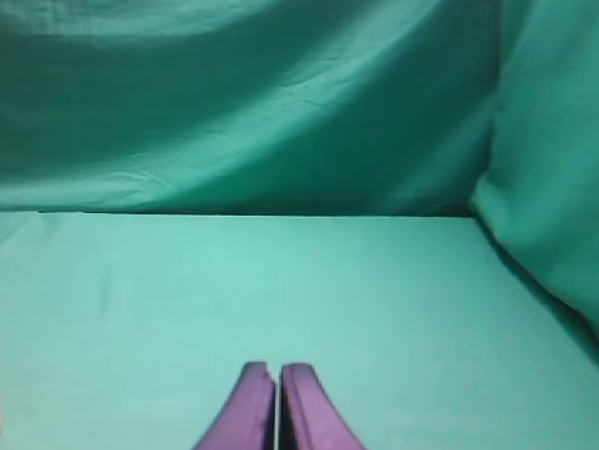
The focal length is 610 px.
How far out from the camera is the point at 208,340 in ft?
1.591

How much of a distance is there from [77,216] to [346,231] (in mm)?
313

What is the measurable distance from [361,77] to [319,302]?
0.276m

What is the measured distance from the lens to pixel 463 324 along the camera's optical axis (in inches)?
20.23

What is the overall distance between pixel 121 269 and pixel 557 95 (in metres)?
0.436

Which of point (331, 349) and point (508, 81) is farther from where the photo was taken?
point (508, 81)

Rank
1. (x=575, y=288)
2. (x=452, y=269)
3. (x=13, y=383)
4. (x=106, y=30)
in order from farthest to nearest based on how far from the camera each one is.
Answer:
(x=106, y=30), (x=452, y=269), (x=575, y=288), (x=13, y=383)

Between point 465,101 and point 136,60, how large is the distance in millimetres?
377

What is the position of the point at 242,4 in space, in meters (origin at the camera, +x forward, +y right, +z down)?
(0.656, -0.062, -0.237)

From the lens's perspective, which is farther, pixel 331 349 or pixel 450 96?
pixel 450 96

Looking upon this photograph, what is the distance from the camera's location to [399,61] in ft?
2.216

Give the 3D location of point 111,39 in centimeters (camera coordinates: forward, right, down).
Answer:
(68.1, -21.1, -20.8)

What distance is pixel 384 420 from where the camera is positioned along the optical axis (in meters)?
0.408

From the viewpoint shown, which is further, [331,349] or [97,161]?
[97,161]

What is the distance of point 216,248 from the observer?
0.633m

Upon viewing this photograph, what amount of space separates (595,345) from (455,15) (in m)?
0.368

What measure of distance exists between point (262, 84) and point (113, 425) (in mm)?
427

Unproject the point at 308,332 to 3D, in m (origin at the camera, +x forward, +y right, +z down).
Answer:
(0.499, 0.007, 0.087)

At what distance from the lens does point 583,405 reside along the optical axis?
427 millimetres

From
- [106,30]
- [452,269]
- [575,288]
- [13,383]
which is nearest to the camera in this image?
[13,383]

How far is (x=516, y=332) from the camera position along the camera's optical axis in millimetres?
507

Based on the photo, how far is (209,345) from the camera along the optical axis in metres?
0.480

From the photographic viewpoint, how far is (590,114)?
50.2cm
